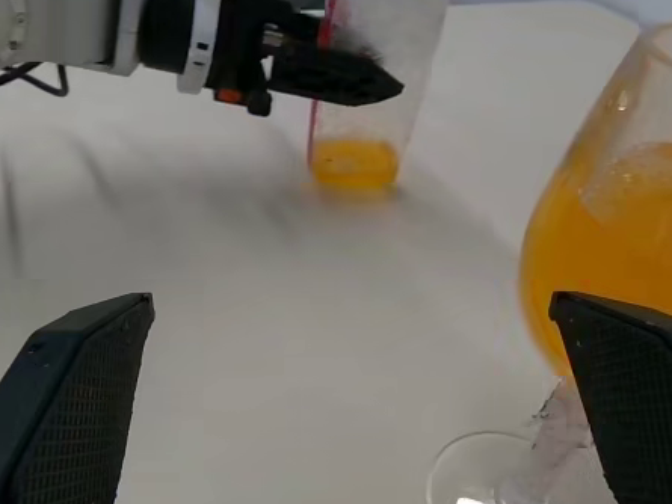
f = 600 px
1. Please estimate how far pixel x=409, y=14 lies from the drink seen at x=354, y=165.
approx. 103 millimetres
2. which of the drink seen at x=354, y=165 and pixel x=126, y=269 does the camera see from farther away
the drink seen at x=354, y=165
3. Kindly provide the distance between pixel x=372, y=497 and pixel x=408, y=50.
approx. 227 millimetres
